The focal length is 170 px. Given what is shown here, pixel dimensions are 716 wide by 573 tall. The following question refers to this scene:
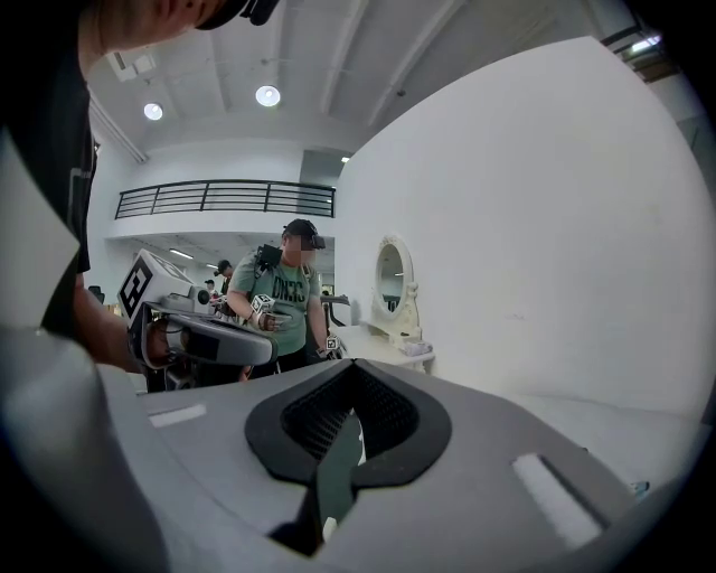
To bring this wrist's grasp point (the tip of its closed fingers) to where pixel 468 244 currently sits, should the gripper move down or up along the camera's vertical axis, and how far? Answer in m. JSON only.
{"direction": "up", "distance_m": 0.237}

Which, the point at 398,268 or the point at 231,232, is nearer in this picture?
the point at 398,268

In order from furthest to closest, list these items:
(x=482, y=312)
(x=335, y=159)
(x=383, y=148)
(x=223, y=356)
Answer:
(x=335, y=159)
(x=383, y=148)
(x=482, y=312)
(x=223, y=356)

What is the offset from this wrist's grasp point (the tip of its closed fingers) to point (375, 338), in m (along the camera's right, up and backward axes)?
(0.137, -0.381, -1.164)

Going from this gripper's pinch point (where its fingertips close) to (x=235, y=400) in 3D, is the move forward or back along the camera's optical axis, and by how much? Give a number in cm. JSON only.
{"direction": "back", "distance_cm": 5.9}

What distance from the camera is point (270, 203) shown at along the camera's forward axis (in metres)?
3.23

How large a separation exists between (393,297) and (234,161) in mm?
4781

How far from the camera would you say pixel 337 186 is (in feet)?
11.56

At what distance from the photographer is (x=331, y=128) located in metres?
3.67

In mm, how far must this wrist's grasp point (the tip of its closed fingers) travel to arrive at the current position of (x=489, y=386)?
835

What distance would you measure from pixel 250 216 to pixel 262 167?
54.51 inches

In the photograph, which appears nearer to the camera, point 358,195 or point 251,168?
point 358,195

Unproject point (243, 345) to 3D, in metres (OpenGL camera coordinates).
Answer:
(-0.095, -0.052, -0.119)

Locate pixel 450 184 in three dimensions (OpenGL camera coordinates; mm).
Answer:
(511, 549, -797)

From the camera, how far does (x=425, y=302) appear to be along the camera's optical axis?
100.2 centimetres

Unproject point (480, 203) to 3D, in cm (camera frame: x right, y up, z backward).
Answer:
(56.3, 36.8, -64.0)

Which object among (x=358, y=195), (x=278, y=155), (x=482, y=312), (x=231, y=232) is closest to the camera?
(x=482, y=312)

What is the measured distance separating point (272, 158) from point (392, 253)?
4.21 metres

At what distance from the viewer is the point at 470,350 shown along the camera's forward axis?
68.4 cm

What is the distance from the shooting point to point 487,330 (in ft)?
2.02

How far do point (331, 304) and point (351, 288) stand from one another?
0.54m

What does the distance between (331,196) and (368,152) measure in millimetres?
2029

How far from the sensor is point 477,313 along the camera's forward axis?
67.0 cm

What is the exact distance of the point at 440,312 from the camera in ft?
2.90

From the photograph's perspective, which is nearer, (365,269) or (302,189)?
(365,269)

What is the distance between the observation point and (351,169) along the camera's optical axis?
8.228 ft

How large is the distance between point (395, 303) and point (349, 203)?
195.5cm
